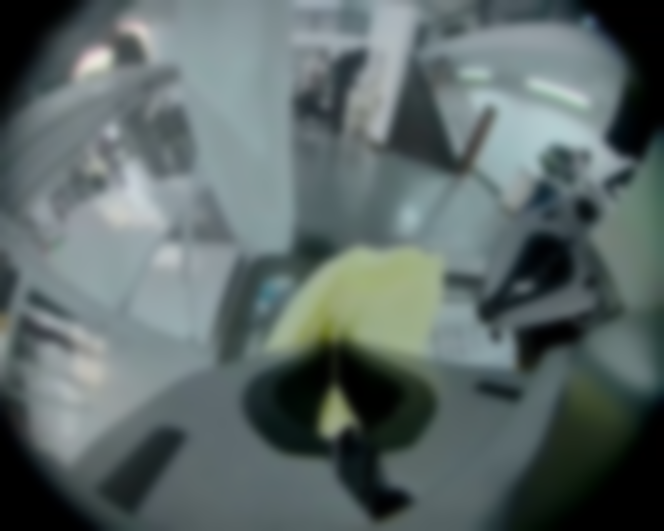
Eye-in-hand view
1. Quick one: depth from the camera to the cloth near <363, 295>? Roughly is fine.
Around 125 millimetres.
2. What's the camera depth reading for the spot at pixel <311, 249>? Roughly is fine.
Estimated at 790 millimetres.
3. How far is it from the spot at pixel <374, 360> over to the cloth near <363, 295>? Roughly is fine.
About 58 millimetres apart.
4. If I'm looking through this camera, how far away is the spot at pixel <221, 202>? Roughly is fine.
Depth: 450 millimetres.
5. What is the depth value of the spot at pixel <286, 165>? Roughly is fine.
It's about 522 millimetres away.
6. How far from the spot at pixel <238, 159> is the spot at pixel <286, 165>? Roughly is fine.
Estimated: 219 millimetres.
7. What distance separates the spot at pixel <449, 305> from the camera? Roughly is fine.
150 millimetres.
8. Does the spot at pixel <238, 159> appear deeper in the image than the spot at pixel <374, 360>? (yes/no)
Yes
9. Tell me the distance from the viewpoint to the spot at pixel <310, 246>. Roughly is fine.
It's about 799 millimetres away.
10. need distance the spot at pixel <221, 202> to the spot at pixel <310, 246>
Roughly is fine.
They're about 456 millimetres apart.
